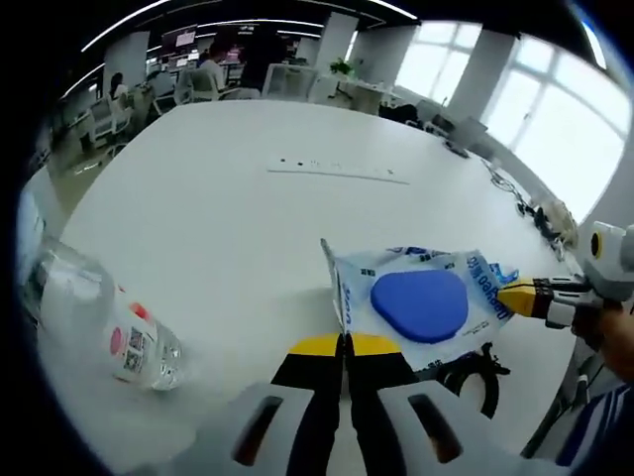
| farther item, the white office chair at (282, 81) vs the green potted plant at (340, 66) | green potted plant |
